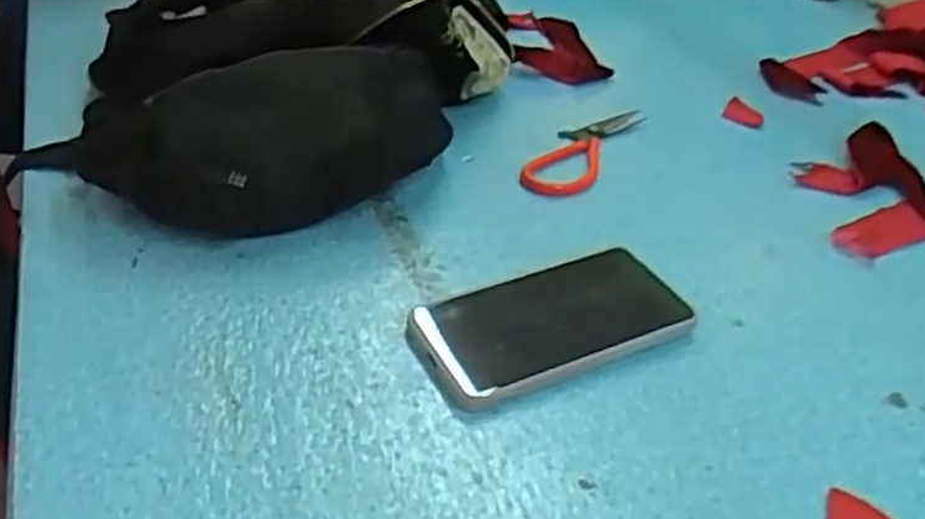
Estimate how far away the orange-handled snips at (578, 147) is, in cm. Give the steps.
Edge pixels: (535, 194), (632, 110)
Physical size across the view ≈ 10.6 cm
Size in pixels = sqrt((632 - 535)^2 + (194 - 110)^2) = 128 px
Focal length ≈ 850 px
Distance = focal length * physical size / size in pixels = 850 * 10.6 / 128 = 70.4 cm
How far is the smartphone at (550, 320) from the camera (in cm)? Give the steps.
Edge pixels: (424, 368), (676, 293)
Physical size across the view ≈ 15.9 cm
Size in pixels = sqrt((676 - 424)^2 + (368 - 293)^2) = 263 px
Distance = focal length * physical size / size in pixels = 850 * 15.9 / 263 = 51.4 cm
